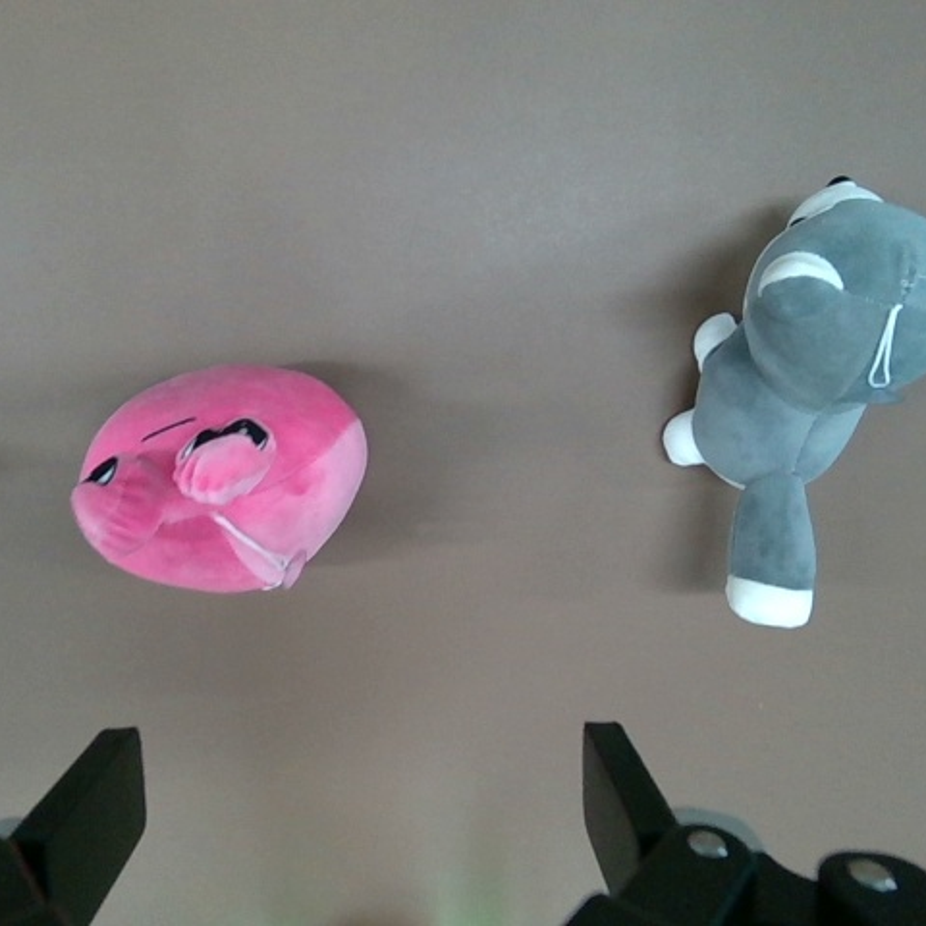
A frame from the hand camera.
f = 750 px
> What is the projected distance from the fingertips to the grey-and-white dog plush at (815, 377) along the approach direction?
The forward offset of the grey-and-white dog plush at (815, 377) from the gripper's fingertips along the gripper's axis is 26.4 cm.
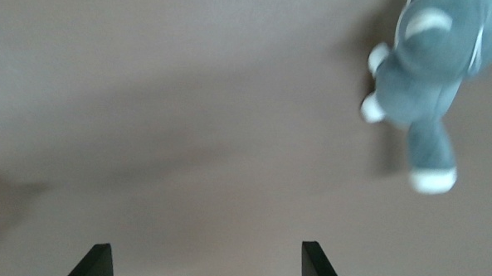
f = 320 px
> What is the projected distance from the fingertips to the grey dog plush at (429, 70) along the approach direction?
The forward offset of the grey dog plush at (429, 70) from the gripper's fingertips along the gripper's axis is 21.4 cm.
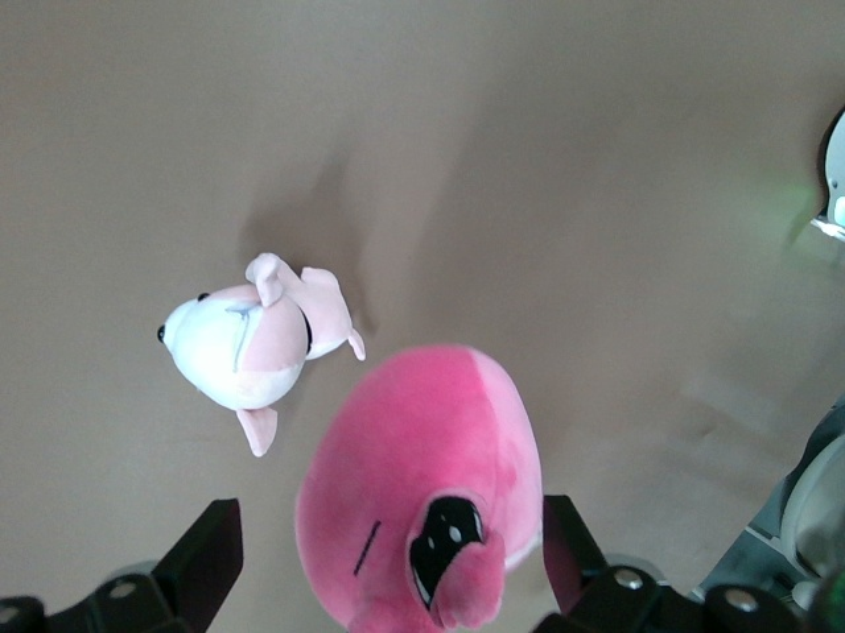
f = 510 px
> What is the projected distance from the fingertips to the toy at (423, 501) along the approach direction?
The forward offset of the toy at (423, 501) from the gripper's fingertips along the gripper's axis is 4.7 cm.
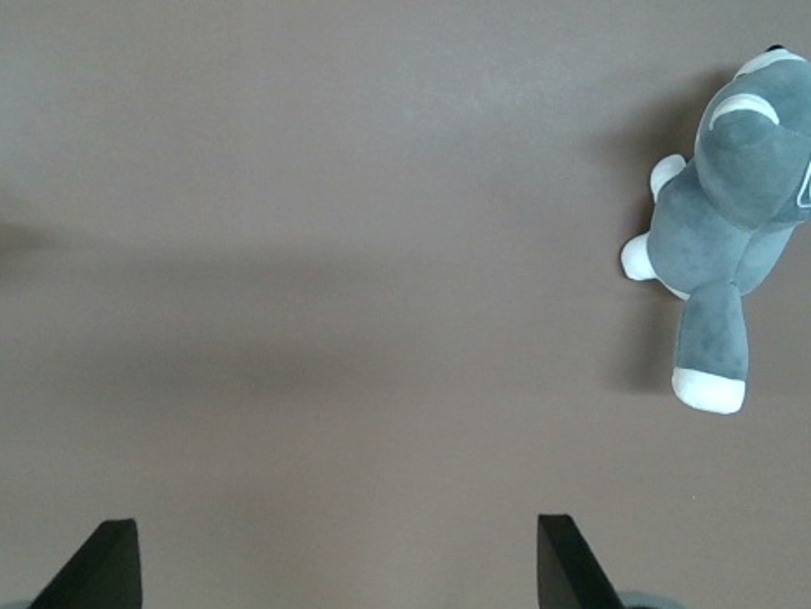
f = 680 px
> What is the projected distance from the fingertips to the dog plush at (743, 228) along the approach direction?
The forward offset of the dog plush at (743, 228) from the gripper's fingertips along the gripper's axis is 33.2 cm.
